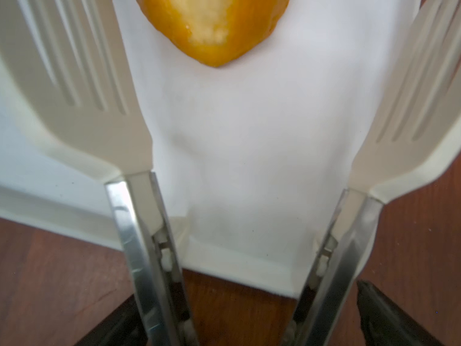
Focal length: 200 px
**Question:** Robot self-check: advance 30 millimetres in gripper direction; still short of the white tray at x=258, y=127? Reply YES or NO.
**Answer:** YES

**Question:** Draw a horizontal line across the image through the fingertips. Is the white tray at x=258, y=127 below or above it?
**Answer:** Above

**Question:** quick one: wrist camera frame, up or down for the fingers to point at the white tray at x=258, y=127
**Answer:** Up

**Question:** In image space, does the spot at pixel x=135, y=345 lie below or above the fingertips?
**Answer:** Below

